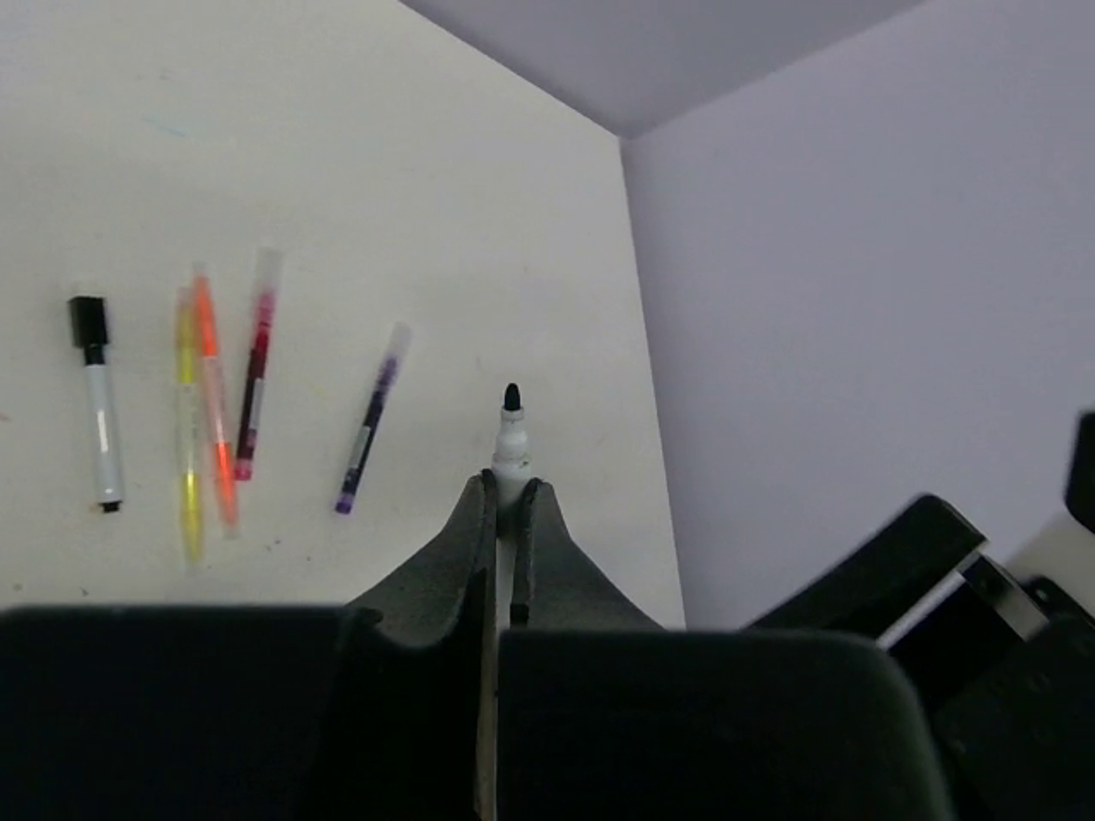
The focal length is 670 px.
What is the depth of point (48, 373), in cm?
31.1
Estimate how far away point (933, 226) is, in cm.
64.0
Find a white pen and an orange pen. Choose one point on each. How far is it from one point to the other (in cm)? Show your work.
White pen: at (86, 308), depth ~ 31.9 cm
Orange pen: at (202, 298), depth ~ 37.1 cm
Difference in the image plane ~ 3.3 cm
Depth difference = 37.1 - 31.9 = 5.2 cm
Total distance = sqrt(difference in the image plane**2 + depth difference**2) = sqrt(3.3**2 + 5.2**2) = 6.2 cm
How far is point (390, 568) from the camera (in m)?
0.449
